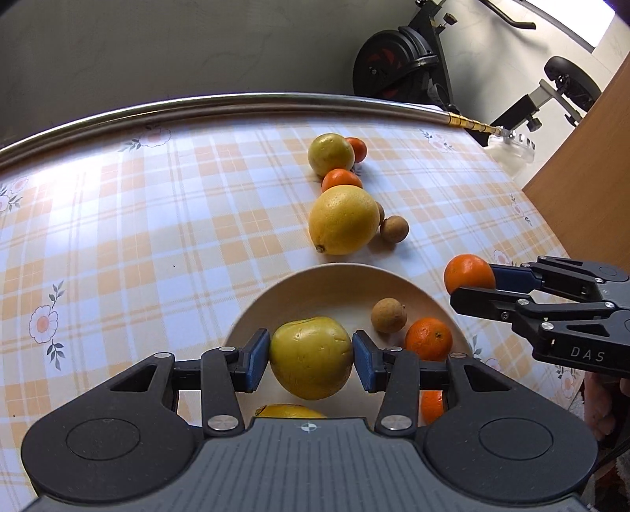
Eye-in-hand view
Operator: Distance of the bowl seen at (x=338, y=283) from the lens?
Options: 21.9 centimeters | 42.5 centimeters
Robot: 21.9 centimeters
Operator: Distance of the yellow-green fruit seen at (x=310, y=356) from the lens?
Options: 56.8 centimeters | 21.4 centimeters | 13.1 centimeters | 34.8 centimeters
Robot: 13.1 centimeters
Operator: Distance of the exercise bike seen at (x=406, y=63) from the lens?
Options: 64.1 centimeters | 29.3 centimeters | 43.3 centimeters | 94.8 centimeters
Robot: 94.8 centimeters
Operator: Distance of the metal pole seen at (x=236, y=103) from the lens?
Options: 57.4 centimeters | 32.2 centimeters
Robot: 32.2 centimeters
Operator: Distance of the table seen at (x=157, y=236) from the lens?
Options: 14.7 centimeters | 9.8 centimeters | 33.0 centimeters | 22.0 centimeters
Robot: 22.0 centimeters
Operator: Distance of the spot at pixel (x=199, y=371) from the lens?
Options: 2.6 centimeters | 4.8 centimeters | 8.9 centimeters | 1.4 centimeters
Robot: 8.9 centimeters
